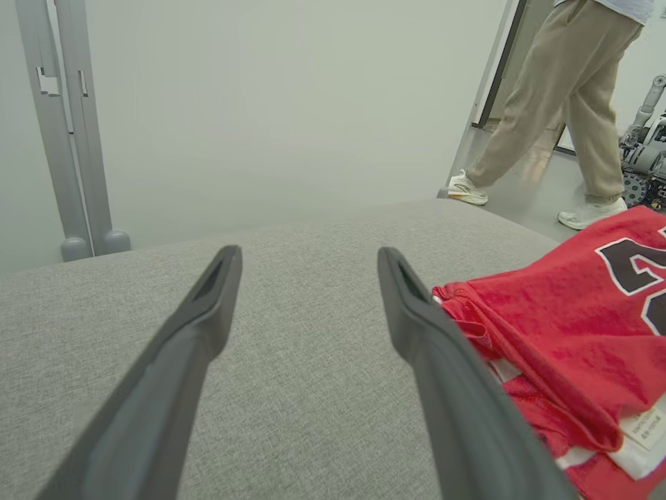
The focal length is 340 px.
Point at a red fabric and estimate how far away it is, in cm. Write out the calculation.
Position in the image: (553, 317)
Edges: (568, 241), (637, 412)
Apparent size = sqrt((637 - 568)**2 + (412 - 241)**2) = 184 px
Actual size ~ 13.3 cm
Distance = focal length * actual size / apparent size = 340 * 13.3 / 184 = 24.6 cm
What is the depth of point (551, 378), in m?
0.212
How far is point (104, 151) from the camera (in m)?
0.544
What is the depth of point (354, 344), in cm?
25.5
